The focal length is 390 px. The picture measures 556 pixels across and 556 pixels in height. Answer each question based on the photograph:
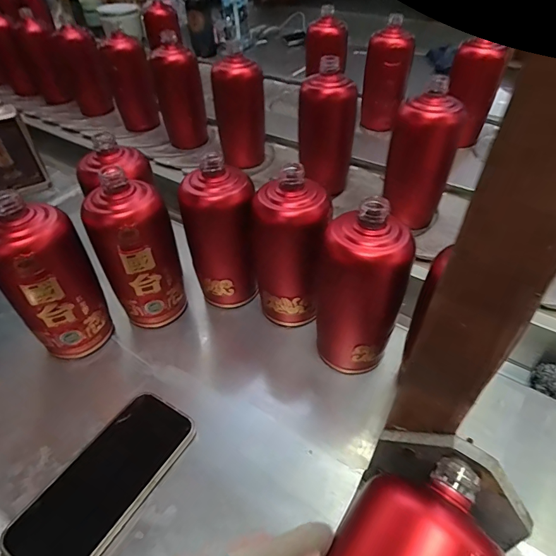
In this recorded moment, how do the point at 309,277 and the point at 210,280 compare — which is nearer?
the point at 309,277

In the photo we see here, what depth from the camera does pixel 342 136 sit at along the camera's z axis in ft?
1.872

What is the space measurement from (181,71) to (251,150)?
18.1cm

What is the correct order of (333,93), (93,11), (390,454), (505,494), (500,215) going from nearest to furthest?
1. (500,215)
2. (505,494)
3. (390,454)
4. (333,93)
5. (93,11)

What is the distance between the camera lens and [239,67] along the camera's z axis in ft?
1.974

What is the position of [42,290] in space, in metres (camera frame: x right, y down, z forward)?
(-0.220, 0.011, 0.360)

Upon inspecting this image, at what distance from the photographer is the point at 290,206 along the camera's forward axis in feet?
1.251

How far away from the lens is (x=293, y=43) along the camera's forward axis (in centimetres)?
128.1

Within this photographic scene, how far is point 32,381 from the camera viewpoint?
42.2 cm

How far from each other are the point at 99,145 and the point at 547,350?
0.553 metres

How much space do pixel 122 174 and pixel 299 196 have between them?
0.174 m

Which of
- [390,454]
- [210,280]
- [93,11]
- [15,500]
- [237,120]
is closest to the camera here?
[390,454]

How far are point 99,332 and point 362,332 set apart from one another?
0.290 m

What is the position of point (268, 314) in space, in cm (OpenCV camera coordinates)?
(-1.2, 4.5, 47.0)

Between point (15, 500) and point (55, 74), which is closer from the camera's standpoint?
point (15, 500)

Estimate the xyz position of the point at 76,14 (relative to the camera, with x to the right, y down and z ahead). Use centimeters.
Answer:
(-72.4, -94.7, 139.2)

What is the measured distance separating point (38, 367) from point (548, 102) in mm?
499

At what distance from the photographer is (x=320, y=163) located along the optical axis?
1.909 feet

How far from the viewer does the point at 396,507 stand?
0.695ft

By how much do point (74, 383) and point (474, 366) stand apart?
1.314ft

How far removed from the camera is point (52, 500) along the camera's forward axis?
0.324 metres

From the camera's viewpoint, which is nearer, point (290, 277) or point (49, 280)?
point (49, 280)

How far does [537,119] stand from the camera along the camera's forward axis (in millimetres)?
125
